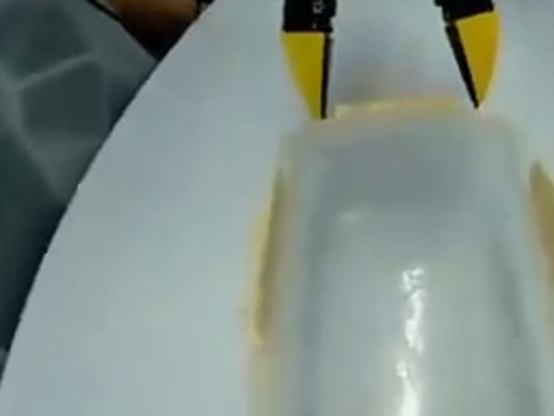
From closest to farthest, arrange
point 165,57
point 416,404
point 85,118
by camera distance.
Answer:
1. point 416,404
2. point 85,118
3. point 165,57

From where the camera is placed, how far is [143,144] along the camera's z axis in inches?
14.73

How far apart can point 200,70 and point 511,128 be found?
29.2 centimetres

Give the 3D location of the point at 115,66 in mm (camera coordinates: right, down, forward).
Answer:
(-181, -157, 457)

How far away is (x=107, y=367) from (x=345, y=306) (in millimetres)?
143

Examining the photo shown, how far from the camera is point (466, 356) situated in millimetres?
194

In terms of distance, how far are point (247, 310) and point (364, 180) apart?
10.8cm

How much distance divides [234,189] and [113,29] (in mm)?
300

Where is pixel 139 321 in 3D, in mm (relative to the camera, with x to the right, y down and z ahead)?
(-83, 61, 256)

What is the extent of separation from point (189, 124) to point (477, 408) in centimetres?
30.3

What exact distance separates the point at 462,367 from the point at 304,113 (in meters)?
0.223

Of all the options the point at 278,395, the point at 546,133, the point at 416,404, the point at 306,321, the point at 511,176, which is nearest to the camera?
the point at 416,404

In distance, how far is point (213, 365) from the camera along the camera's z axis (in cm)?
22.6

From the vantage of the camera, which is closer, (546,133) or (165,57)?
(546,133)

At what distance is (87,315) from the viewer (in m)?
0.271

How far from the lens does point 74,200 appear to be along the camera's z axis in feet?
1.160

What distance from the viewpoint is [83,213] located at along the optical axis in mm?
338

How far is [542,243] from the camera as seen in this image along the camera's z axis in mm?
219

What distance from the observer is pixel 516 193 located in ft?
0.825

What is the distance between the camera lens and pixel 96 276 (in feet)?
0.952

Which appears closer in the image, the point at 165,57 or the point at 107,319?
the point at 107,319

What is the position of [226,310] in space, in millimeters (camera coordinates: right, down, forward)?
(-29, 54, 245)

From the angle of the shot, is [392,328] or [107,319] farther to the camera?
[107,319]
